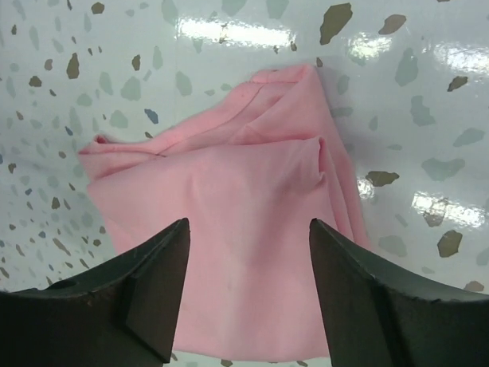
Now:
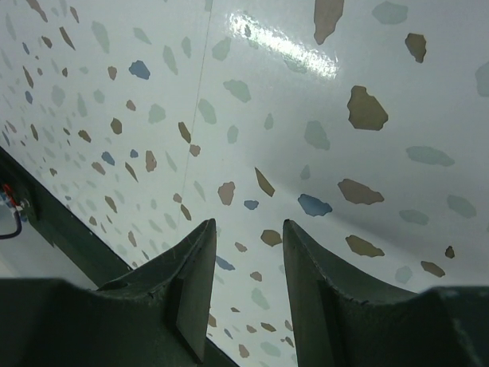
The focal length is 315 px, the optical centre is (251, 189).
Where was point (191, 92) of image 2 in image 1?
hidden
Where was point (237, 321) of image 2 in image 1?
out of view
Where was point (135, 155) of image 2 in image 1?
hidden
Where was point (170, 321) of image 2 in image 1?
on the gripper
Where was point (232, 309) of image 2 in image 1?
out of view
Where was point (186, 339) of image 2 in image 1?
on the gripper
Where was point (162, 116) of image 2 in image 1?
hidden
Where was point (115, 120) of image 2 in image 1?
hidden
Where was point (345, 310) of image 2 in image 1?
on the gripper
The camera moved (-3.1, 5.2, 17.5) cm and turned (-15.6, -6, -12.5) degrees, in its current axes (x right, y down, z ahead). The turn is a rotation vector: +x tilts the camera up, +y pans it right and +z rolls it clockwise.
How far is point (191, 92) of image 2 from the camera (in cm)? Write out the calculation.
Match in image 1: hidden, so can't triangulate
Estimated depth ≈ 17.7 cm
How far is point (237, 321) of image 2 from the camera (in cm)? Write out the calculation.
Match in image 1: out of view, so can't triangulate
Estimated depth ≈ 26.4 cm
